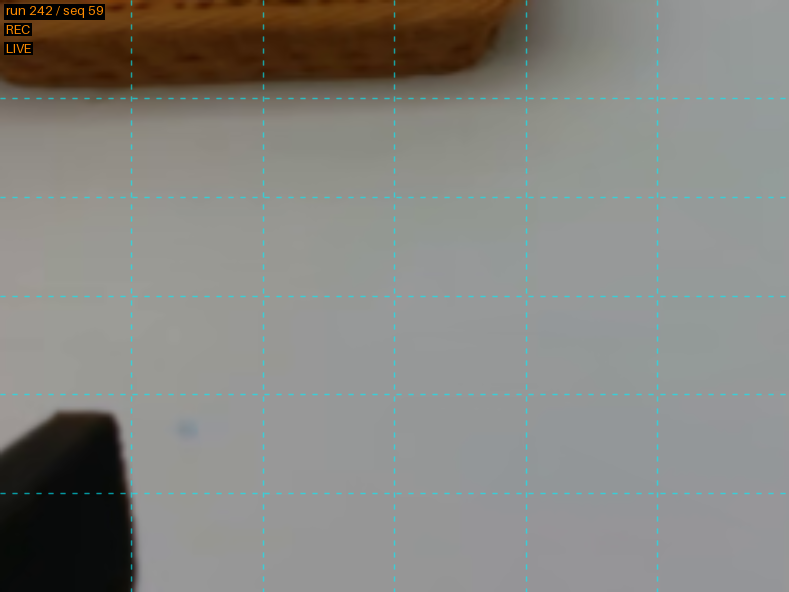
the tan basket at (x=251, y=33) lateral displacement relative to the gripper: left by 0.12 m
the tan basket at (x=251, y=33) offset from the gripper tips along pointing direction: 0.39 m
